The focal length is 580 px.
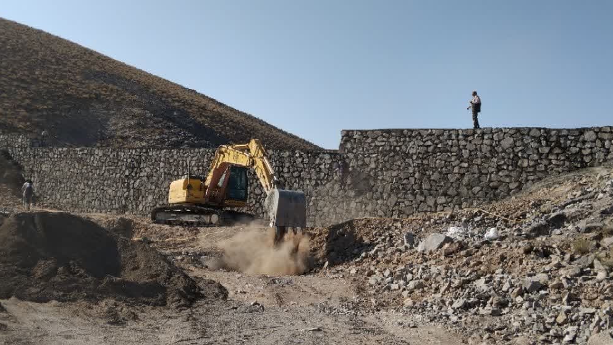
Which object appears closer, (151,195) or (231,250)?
(231,250)

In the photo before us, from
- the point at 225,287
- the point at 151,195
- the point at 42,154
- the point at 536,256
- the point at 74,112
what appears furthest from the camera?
the point at 74,112

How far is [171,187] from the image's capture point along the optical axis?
1974cm

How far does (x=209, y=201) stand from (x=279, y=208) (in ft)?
18.2

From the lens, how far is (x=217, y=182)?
1872cm

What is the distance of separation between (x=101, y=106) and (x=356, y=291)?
38.7 meters

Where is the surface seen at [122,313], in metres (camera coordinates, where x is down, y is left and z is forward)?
(2.03, 2.63, 8.42)

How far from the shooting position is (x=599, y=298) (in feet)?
23.3

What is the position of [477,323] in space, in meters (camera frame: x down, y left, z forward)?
(2.02, -2.28, 7.61)

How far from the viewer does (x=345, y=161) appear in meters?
19.1

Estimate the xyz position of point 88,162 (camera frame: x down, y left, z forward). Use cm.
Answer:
(-47, 1075, 2912)

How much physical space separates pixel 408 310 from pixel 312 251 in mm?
5391

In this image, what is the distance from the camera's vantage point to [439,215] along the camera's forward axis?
14163 millimetres

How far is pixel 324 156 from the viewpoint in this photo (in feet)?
64.9

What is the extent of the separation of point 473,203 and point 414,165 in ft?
7.19

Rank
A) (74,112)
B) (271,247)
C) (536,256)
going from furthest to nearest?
(74,112)
(271,247)
(536,256)

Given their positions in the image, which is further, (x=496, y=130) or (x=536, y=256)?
(x=496, y=130)

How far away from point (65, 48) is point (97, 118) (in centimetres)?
1723

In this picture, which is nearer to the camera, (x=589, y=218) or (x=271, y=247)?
(x=589, y=218)

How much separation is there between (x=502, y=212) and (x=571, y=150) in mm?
3821

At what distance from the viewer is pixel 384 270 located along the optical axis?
11289 millimetres

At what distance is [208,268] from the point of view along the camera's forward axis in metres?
13.7

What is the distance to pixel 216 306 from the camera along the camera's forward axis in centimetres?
933
